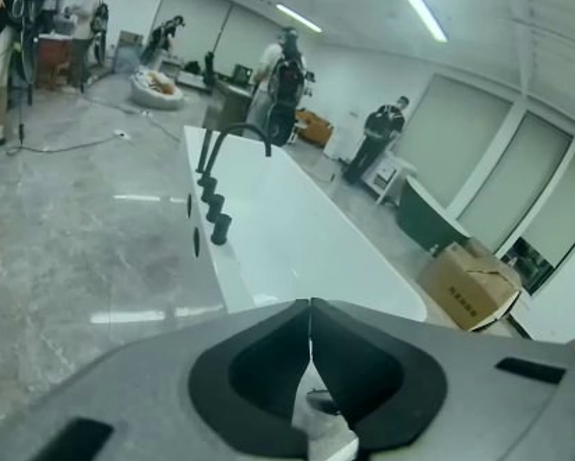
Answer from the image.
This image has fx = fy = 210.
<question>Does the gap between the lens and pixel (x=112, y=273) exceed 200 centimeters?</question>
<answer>No.</answer>
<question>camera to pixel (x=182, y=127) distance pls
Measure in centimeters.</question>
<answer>243.9 centimeters.</answer>
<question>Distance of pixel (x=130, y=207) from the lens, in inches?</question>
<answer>47.9 inches.</answer>
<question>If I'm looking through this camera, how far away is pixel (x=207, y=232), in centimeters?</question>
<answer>61.5 centimeters.</answer>
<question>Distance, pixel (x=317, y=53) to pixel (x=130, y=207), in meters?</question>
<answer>6.219 meters.</answer>
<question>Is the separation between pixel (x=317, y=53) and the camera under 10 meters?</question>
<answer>Yes.</answer>
